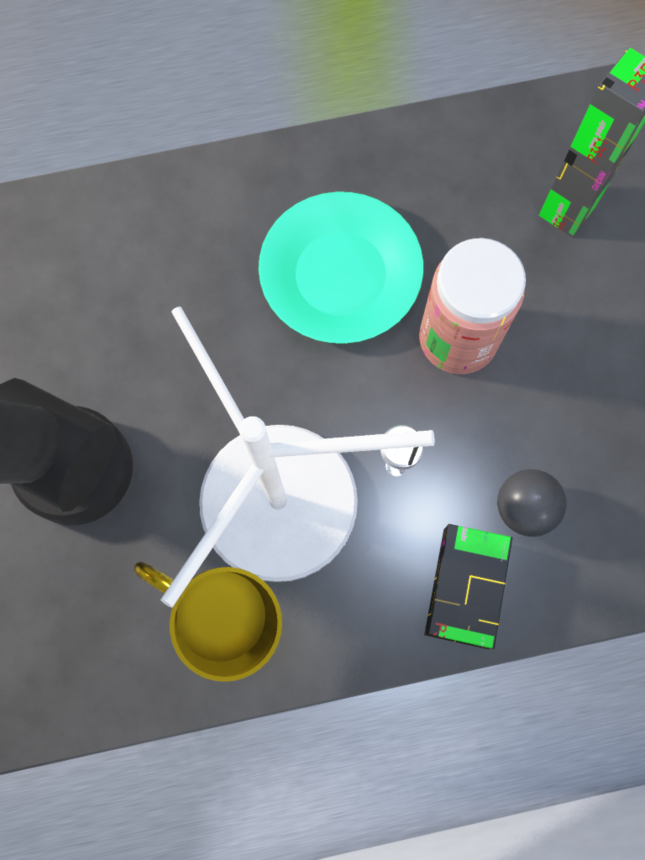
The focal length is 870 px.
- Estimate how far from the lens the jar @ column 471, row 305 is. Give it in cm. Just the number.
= 66.1
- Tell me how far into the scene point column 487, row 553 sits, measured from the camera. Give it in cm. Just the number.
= 71.3
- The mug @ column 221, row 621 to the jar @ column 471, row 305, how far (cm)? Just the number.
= 30.7
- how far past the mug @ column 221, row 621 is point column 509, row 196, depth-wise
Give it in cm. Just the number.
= 17.6
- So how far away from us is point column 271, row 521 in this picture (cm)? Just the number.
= 74.3
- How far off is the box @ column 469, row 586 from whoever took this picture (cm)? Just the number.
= 70.6
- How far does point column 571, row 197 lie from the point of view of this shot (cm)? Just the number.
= 77.1
